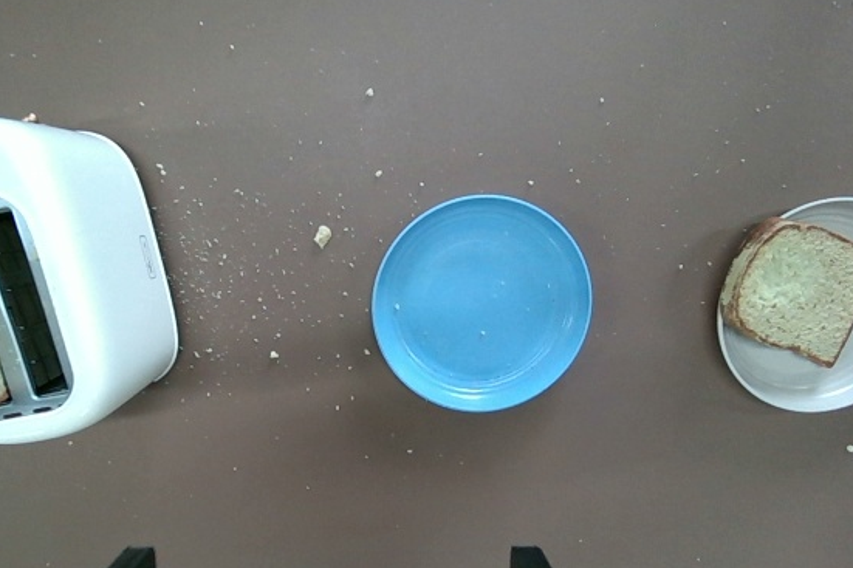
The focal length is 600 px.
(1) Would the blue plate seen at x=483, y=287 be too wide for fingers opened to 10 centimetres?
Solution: yes
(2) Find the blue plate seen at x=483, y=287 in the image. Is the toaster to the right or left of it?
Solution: left
